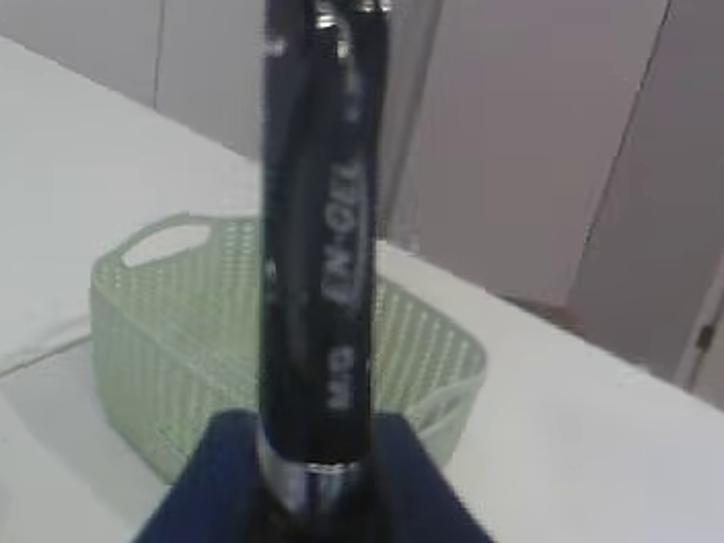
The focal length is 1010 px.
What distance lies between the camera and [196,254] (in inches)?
24.10

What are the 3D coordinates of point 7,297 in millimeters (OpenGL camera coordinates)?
(-237, -17, -664)

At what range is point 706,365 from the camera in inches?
71.64

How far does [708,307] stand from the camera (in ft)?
5.829

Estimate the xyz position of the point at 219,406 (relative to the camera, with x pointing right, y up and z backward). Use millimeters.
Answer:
(-66, -62, -469)

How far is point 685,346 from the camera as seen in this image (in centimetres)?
182.1

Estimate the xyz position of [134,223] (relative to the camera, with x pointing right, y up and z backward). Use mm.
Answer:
(-179, 38, -784)

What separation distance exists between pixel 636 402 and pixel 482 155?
3.954 feet

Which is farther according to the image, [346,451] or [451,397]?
[451,397]

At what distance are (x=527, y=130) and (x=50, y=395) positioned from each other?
1.363 m

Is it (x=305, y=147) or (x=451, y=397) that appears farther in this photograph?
(x=451, y=397)

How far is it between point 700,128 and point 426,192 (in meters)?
0.490

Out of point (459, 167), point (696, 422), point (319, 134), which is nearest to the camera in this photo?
point (319, 134)

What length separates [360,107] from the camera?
0.284 ft

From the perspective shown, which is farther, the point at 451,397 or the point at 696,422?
the point at 696,422

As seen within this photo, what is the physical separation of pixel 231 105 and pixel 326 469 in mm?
1421

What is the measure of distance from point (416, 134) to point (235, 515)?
71.66 inches

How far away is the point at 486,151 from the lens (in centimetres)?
185.5

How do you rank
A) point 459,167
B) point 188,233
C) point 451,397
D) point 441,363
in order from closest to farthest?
point 451,397, point 441,363, point 188,233, point 459,167

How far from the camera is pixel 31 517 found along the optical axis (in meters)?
0.500

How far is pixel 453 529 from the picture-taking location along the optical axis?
92mm

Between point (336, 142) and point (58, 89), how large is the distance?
3.219 ft

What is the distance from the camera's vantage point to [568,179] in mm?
1831
